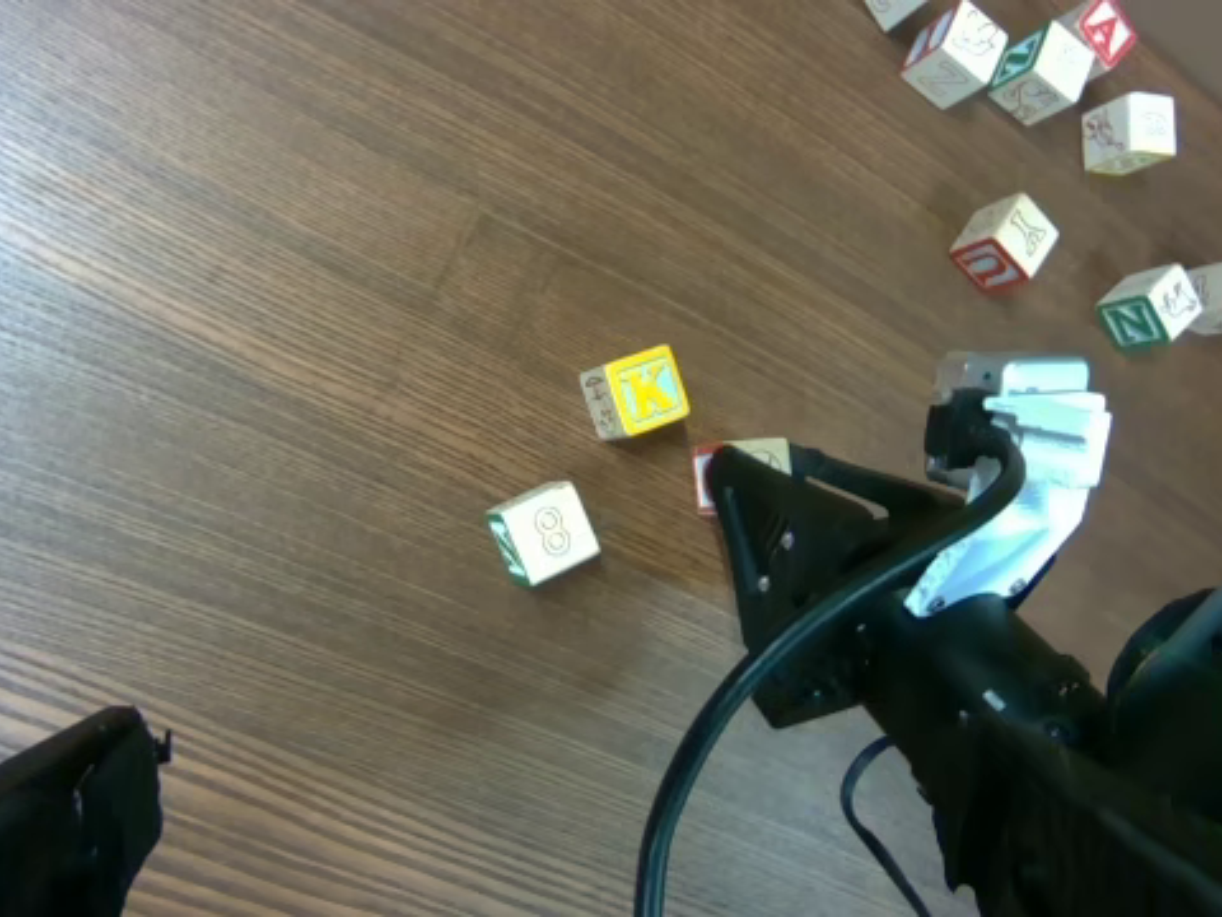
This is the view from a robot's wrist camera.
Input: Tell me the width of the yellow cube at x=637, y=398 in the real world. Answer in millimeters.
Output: Probably around 38 mm.
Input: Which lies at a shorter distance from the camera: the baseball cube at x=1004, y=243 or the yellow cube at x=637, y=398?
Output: It's the yellow cube.
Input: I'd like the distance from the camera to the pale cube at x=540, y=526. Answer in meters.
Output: Roughly 0.31 m.
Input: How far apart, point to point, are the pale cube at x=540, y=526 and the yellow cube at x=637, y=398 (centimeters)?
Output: approx 6 cm
